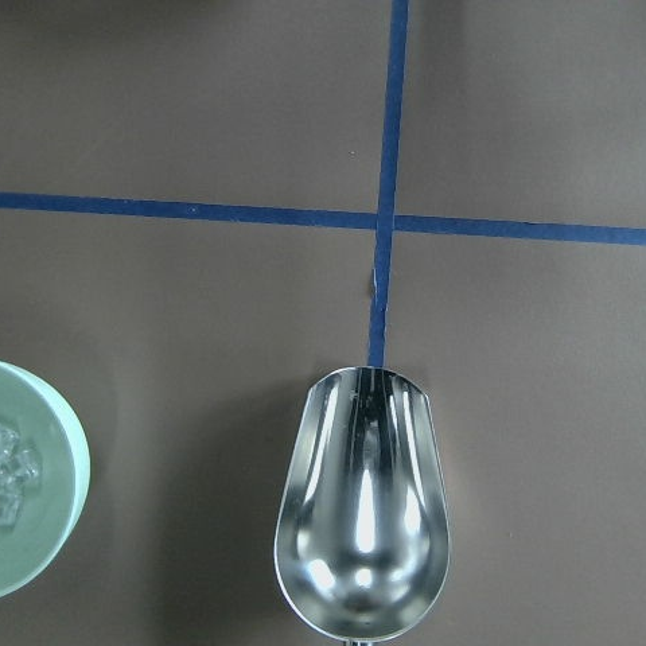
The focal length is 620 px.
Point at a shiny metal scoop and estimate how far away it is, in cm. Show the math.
Position in the image: (364, 525)
Opposite edges: (281, 505), (444, 505)
Span in the image = 444 - 281 = 163 px
Physical span ≈ 9.4 cm
Distance = focal length * physical span / span in the image = 620 * 9.4 / 163 = 35.8 cm
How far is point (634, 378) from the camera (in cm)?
37.9
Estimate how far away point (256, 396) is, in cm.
38.6
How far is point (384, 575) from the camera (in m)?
0.353
